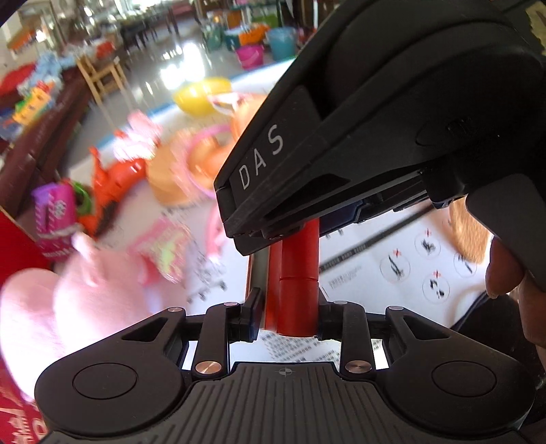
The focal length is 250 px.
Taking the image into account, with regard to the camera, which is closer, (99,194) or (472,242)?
(472,242)

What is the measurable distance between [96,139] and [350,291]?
2029 mm

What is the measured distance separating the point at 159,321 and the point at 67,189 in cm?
34.5

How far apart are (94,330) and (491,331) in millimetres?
367

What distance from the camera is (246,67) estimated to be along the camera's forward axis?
157.7cm

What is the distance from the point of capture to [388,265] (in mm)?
239

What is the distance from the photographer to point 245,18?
203.2 centimetres

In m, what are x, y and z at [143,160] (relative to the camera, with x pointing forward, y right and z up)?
(0.312, -0.196, 0.099)

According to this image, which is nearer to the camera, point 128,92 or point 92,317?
point 92,317

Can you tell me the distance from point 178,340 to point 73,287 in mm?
154

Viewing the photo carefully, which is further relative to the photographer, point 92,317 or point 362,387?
point 92,317

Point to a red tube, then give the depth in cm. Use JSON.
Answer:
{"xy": [299, 273], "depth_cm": 10.8}

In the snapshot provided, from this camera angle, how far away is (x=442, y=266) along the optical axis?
0.753 feet

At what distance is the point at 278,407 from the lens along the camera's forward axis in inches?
1.81

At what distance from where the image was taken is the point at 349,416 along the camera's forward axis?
0.042 metres

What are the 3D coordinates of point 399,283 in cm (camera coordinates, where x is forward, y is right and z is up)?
(22.8, 11.4, -5.1)

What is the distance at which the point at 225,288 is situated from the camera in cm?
24.3

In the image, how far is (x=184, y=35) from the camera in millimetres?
2940
